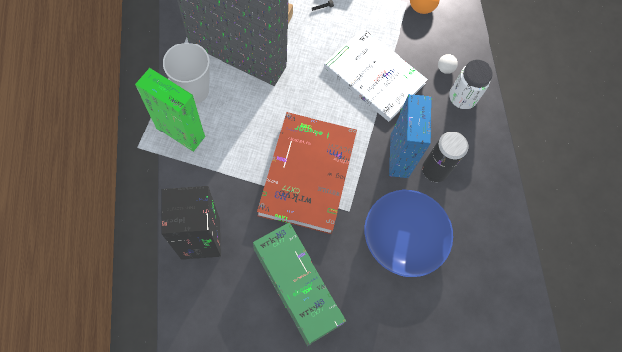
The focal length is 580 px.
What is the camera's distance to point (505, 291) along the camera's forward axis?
109.0cm

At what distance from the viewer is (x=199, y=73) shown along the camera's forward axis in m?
1.18

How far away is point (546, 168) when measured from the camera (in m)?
2.12

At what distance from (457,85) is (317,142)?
30.3cm

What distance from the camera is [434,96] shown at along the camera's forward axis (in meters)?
1.22

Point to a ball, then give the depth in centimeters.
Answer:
[447, 63], 120.3 centimeters

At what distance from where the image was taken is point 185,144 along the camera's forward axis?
44.61 inches

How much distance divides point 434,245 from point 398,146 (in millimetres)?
199

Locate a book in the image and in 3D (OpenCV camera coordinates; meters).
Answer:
[308,173], at (-0.006, -0.005, 1.113)

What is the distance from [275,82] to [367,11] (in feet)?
0.90

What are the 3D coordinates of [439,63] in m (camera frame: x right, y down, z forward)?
(0.269, -0.235, 1.216)

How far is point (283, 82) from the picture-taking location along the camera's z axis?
3.964ft

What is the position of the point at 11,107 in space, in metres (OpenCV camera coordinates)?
(-0.620, -0.142, 1.199)

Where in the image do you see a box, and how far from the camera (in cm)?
(410, 135), 98.8 cm

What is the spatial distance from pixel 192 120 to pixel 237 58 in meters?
0.20

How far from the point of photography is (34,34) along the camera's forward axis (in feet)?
4.40

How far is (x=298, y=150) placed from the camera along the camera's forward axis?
3.698ft
